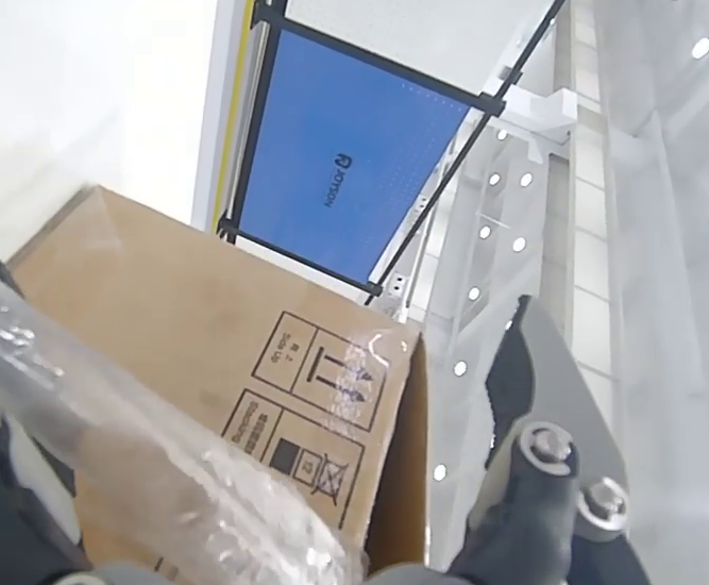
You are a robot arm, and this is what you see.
What's the depth to pixel column 249, row 215, in feet?

11 ft

What's the depth to pixel column 466, row 103, in feet?

8 ft

What's the depth to pixel column 343, row 127, in feet?

9 ft

What's the depth to pixel column 264, row 174, in feet?

10 ft

What's the distance between pixel column 343, row 127 and pixel column 351, row 327, in feet?

8 ft

